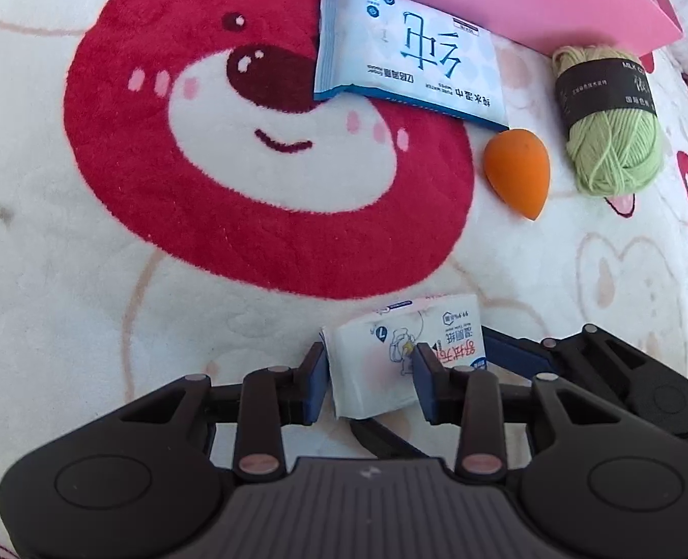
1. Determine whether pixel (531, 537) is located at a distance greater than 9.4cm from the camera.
No.
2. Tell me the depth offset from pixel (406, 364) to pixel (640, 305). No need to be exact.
9cm.
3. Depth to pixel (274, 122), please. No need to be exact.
17cm.
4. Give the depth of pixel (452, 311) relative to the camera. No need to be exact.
17cm.
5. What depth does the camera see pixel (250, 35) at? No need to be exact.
16cm.
